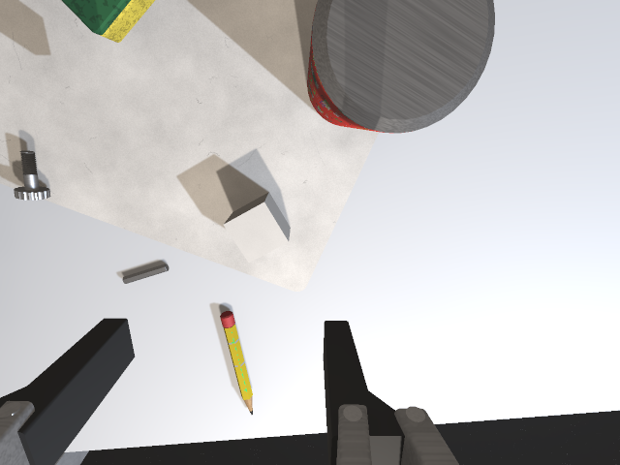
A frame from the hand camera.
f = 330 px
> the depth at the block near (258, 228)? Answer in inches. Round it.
9in
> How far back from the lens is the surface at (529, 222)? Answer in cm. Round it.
25cm
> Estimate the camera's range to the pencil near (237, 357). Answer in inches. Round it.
11in
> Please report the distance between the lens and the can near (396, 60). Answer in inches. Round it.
4in
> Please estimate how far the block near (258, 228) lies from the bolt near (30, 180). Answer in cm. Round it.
16cm
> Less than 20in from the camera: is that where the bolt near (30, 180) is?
yes
